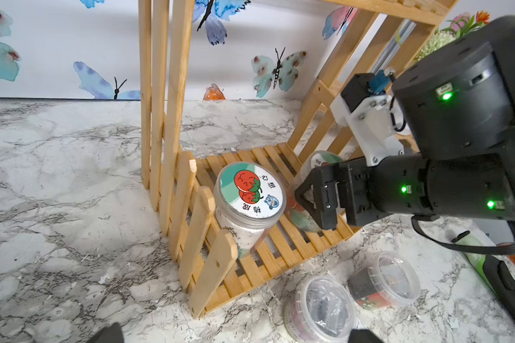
I'd like the real length of the small cup at [386, 284], please. Give it in mm. about 84 mm
